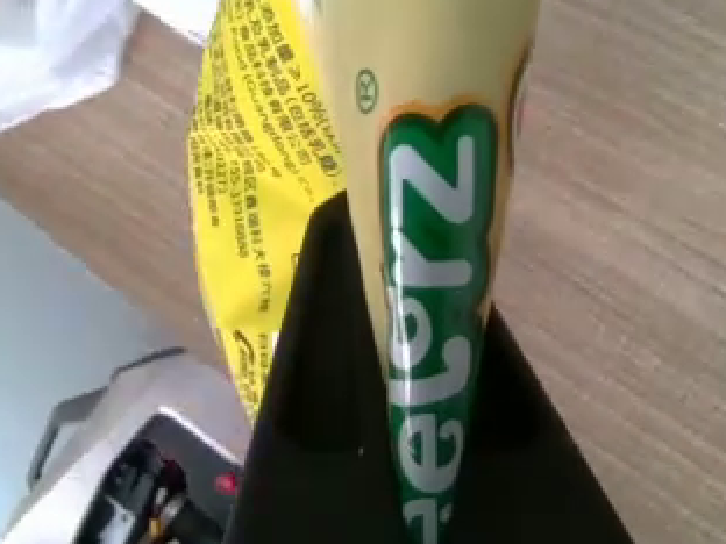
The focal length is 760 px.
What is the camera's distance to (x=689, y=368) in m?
0.25

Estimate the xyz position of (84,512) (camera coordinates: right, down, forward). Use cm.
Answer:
(-34.7, 30.0, 93.1)

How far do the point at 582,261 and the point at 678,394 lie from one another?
5.2 cm

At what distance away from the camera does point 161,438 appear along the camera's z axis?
91.1 cm

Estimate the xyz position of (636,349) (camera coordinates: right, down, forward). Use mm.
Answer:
(89, 25, 258)

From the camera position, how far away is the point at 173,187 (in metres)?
0.33

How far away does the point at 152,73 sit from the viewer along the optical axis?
13.17 inches

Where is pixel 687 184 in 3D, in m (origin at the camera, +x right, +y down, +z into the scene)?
(0.102, -0.028, 0.250)

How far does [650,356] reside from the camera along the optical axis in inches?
10.09

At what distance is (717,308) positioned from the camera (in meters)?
0.25

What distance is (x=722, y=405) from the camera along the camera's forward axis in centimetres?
25.0

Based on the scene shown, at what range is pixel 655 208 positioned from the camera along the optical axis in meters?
0.25

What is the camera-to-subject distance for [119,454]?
91.7 cm
